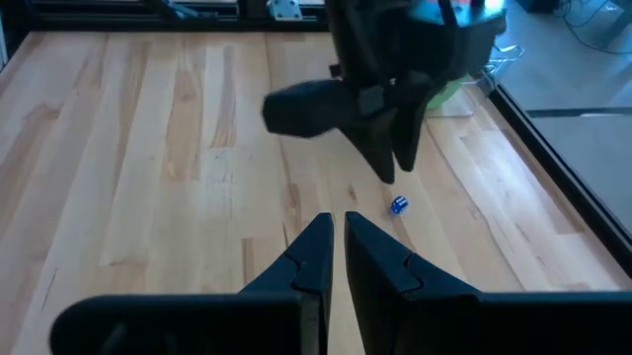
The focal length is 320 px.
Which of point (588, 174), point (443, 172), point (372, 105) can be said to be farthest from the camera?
point (588, 174)

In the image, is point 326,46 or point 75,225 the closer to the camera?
point 75,225

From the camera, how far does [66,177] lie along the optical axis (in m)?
0.350

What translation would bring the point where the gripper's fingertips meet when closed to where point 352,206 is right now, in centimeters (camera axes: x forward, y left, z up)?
(25.6, -3.3, -1.5)

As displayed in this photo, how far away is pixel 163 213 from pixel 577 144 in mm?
2213

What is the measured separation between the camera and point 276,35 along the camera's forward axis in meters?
0.583

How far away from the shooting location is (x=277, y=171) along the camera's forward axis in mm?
387

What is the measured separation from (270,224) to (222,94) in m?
0.227

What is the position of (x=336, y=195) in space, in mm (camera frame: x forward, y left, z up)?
(372, -26, -21)

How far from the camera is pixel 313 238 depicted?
0.274 feet

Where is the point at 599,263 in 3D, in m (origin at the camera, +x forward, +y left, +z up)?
(0.349, -0.314, -0.095)

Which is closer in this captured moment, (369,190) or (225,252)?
(225,252)

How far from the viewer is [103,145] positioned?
0.383 m

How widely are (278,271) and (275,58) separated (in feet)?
1.700

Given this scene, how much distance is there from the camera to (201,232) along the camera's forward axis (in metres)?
0.327

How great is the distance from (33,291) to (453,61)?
374mm

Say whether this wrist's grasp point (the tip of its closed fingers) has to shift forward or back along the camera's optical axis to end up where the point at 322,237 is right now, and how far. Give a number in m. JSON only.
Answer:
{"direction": "back", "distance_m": 0.025}

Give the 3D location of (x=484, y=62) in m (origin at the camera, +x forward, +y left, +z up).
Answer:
(0.197, -0.105, 0.071)

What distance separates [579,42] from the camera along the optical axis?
8.641ft

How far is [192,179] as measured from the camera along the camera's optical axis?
366 millimetres

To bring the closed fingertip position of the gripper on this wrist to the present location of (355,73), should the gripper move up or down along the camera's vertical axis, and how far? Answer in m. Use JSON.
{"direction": "up", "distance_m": 0.091}

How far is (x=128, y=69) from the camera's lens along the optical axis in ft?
1.572

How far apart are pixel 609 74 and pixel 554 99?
726mm

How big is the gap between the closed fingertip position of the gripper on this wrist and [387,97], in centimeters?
14.6

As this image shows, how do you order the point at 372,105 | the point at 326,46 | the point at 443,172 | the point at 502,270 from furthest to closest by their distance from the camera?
1. the point at 326,46
2. the point at 443,172
3. the point at 502,270
4. the point at 372,105

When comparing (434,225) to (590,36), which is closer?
(434,225)

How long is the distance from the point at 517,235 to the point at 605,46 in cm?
330.7
